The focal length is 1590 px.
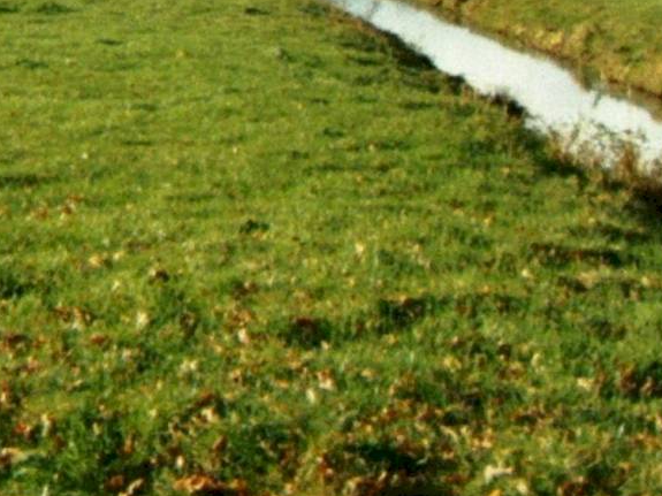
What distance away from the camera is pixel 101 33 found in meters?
30.6

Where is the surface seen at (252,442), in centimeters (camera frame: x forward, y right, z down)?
(904, -42, 108)

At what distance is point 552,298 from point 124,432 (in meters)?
3.75

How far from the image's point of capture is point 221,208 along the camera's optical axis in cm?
1447

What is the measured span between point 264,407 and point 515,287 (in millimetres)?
3105

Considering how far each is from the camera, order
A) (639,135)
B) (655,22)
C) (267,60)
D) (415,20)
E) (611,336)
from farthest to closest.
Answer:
(415,20) > (655,22) > (267,60) > (639,135) > (611,336)

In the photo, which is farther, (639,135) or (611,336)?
(639,135)

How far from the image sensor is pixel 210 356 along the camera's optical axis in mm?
10235

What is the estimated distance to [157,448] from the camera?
29.6 ft

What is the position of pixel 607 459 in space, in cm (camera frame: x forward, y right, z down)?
(877, 153, 118)

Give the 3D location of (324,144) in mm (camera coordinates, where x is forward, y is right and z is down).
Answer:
(17945, -66, -1166)

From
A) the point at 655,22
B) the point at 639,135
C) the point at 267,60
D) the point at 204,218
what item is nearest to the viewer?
the point at 204,218

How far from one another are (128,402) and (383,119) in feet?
36.4

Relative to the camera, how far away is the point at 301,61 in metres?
26.3

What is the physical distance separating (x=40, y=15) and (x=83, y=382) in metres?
25.6

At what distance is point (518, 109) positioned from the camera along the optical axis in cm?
2523

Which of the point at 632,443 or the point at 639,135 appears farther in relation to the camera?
the point at 639,135

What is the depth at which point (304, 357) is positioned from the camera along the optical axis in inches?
401

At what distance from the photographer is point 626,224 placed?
1455 cm

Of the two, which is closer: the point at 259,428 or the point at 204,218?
the point at 259,428

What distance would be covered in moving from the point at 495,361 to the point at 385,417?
121 centimetres

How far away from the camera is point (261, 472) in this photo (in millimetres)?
8816

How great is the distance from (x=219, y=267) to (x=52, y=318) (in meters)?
1.62
